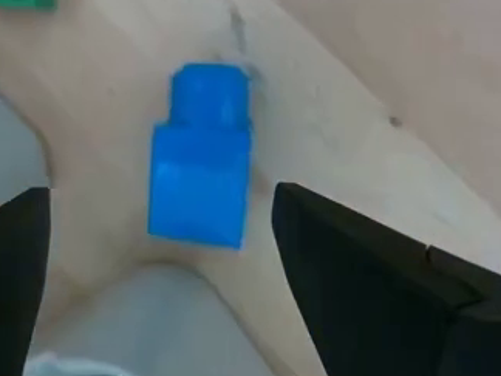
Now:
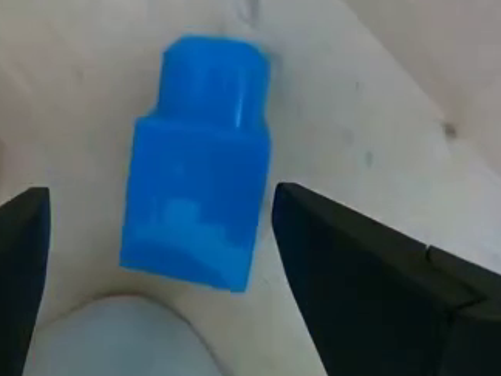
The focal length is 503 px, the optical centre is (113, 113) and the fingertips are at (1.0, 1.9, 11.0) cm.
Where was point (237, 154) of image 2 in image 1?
[227, 147]
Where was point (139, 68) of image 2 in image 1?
[154, 87]
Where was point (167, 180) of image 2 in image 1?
[179, 170]
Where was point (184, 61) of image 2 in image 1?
[187, 82]
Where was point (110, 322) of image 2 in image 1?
[146, 285]
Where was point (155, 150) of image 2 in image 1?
[169, 148]
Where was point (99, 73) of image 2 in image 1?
[125, 91]
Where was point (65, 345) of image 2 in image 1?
[113, 306]
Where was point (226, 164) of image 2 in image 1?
[219, 155]
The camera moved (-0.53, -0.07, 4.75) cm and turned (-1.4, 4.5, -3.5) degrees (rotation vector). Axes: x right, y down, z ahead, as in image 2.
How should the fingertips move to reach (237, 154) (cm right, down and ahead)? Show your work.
Match in image 1: (227, 147)
Lens distortion: small
Without the rotation = (227, 147) rotated by (1.4, -4.5, 3.5) degrees = (184, 140)
Disparity in x = 184 - 237 = -53 px
Pixels from centre = 184 - 113 = 71 px
Depth = (focal length * move right - pixels from centre * move ahead) / disparity = (503 * (-0.53) - 71 * 4.75) / (-53) = (-266.59 - 337.25) / (-53) = -603.84 / (-53) = 11.4 cm
Right of the camera = (x - centre x) * depth / focal length = (237 - 113) * 11.4 / 503 = 2.8 cm
Down from the camera = (y - centre y) * depth / focal length = (154 - 113) * 11.4 / 503 = 0.9 cm
Offset = (right, down, depth) - fingertips = (2.8, 0.9, 11.4) - (1.0, 1.9, 11.0) = (1.8, -1.0, 0.4) cm
If I closed now, would that point be between the fingertips? maybe
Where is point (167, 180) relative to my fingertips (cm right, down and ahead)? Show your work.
Match in image 1: (179, 170)
Lens distortion: small
Without the rotation = (179, 170) rotated by (1.4, -4.5, 3.5) degrees = (136, 160)
Disparity in x = 136 - 167 = -31 px
Pixels from centre = 136 - 113 = 23 px
Depth = (focal length * move right - pixels from centre * move ahead) / disparity = (503 * (-0.53) - 23 * 4.75) / (-31) = (-266.59 - 109.25) / (-31) = -375.84 / (-31) = 12.1 cm
Right of the camera = (x - centre x) * depth / focal length = (167 - 113) * 12.1 / 503 = 1.3 cm
Down from the camera = (y - centre y) * depth / focal length = (180 - 113) * 12.1 / 503 = 1.6 cm
Offset = (right, down, depth) - fingertips = (1.3, 1.6, 12.1) - (1.0, 1.9, 11.0) = (0.3, -0.3, 1.1) cm
If I closed now, would that point be between the fingertips? maybe
